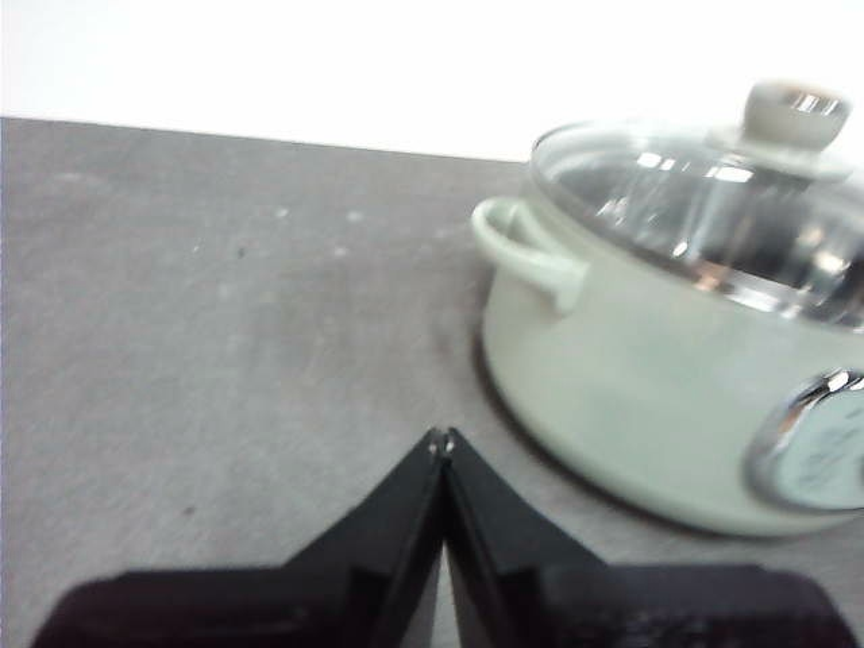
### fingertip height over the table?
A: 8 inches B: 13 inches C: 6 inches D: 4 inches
C: 6 inches

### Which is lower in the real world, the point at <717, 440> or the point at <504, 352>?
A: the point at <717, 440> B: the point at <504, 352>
B: the point at <504, 352>

